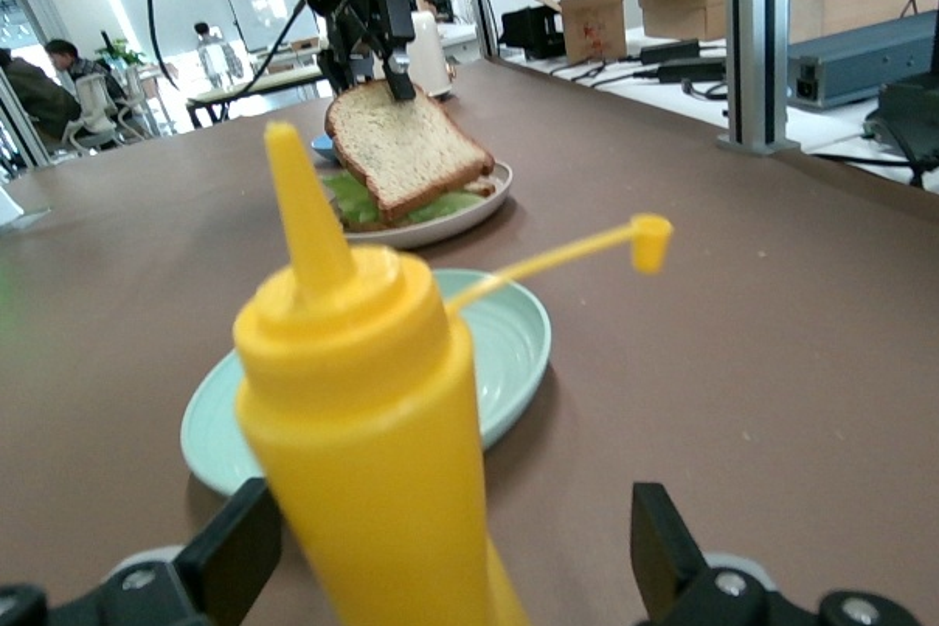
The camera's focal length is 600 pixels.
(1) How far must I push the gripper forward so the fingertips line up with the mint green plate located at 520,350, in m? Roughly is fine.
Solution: About 0.17 m
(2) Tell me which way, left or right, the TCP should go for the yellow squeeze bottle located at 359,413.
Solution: Left
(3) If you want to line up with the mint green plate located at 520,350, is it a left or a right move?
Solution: Right
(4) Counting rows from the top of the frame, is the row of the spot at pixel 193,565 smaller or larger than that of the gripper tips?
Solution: Larger
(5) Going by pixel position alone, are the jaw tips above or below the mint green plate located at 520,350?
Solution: Below
